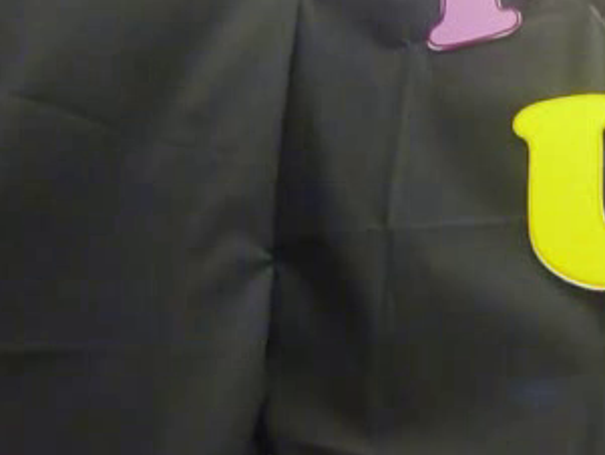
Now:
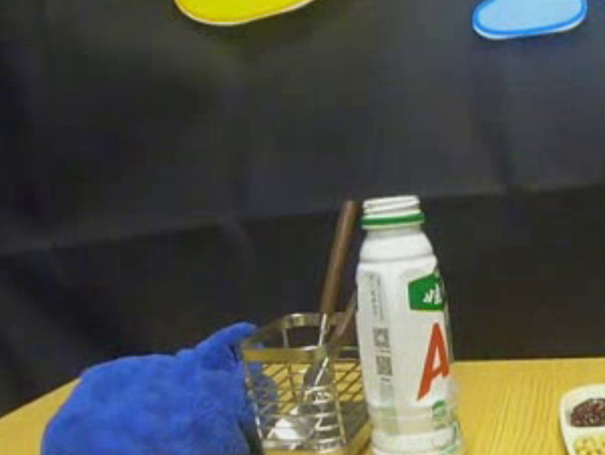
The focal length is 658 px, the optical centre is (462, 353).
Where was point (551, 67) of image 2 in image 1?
out of view
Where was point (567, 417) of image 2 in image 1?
out of view
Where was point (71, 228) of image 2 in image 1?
[402, 442]
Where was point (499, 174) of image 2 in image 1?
out of view
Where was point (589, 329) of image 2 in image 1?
out of view
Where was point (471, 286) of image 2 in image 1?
out of view
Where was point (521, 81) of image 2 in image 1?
out of view
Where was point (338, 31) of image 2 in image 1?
out of view
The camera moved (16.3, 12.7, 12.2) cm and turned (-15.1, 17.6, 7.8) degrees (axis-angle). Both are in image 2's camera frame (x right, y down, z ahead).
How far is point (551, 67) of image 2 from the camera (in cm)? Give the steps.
In image 1: out of view, so can't triangulate
Estimated depth ≈ 57.7 cm
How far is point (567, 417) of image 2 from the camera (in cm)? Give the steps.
In image 1: out of view, so can't triangulate
Estimated depth ≈ 48.9 cm
